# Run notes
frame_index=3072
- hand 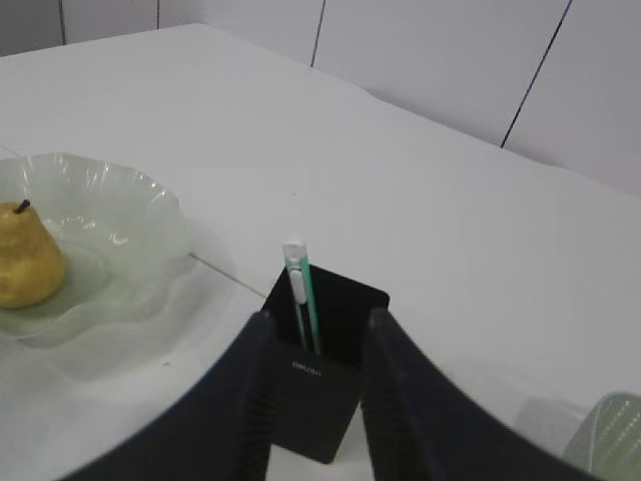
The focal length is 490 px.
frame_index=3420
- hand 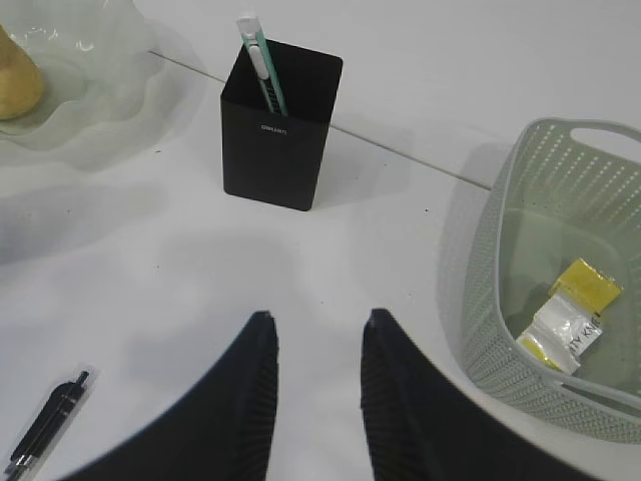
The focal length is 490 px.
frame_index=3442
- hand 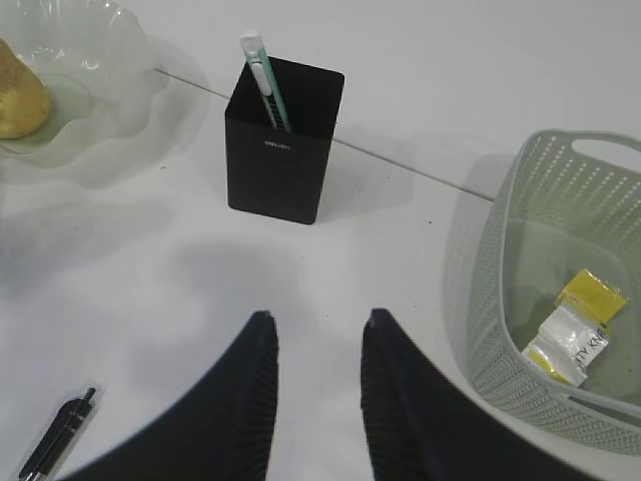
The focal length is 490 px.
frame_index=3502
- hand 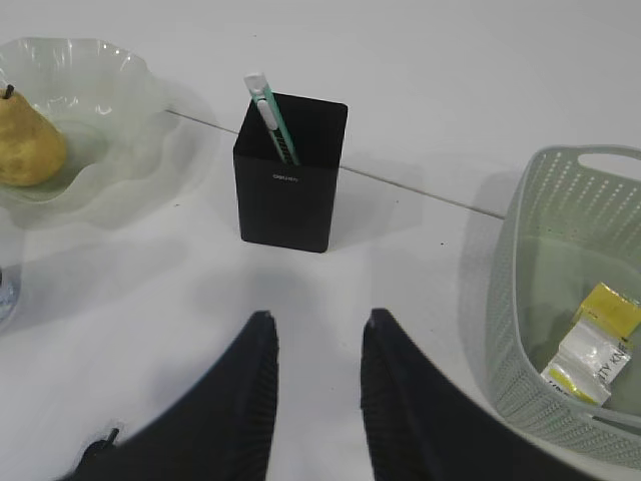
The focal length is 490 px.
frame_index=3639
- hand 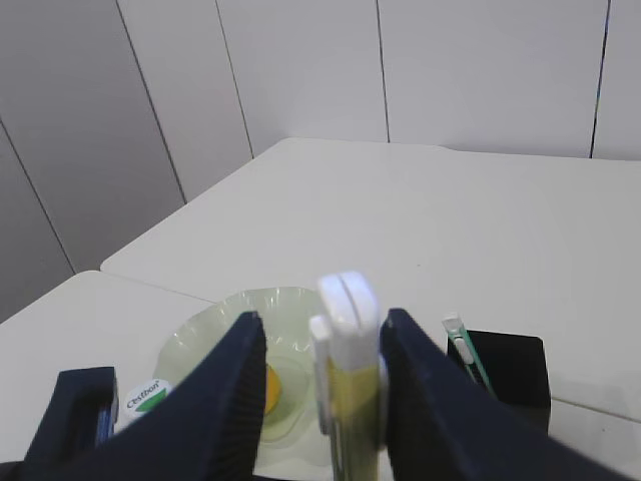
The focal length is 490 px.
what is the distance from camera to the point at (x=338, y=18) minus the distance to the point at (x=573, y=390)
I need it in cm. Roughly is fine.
56cm
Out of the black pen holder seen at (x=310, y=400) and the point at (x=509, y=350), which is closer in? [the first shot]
The black pen holder seen at (x=310, y=400)
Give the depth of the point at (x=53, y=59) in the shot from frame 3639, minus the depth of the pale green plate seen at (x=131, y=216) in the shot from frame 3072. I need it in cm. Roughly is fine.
77cm
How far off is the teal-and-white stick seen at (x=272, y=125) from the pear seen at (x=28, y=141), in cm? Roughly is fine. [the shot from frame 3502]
20cm
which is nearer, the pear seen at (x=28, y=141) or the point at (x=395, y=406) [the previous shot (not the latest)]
The point at (x=395, y=406)
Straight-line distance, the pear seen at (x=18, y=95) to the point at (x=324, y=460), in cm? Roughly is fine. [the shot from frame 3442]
36cm
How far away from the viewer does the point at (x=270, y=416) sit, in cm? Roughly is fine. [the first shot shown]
10cm
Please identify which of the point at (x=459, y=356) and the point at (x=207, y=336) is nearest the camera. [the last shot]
The point at (x=459, y=356)
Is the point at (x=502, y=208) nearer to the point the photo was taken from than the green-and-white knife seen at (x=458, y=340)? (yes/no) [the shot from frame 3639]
No
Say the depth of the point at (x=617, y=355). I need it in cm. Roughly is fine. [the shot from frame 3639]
51cm
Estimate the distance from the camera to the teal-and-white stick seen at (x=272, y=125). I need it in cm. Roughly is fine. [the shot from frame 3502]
39cm
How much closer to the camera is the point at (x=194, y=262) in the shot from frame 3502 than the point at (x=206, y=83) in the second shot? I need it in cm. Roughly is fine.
8cm
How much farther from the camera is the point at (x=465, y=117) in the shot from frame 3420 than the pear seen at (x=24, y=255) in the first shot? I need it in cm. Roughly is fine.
14cm
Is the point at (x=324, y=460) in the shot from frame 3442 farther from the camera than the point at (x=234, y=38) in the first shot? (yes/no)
No
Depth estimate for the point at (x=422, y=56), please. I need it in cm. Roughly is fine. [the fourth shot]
60cm
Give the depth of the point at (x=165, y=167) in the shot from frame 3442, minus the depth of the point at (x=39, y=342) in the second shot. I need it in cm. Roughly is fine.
11cm
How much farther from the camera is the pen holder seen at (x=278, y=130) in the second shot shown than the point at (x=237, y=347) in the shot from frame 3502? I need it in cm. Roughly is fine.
24cm
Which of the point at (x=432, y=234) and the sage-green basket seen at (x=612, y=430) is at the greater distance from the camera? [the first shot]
The point at (x=432, y=234)
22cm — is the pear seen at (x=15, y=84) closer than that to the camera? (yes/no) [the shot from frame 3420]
No
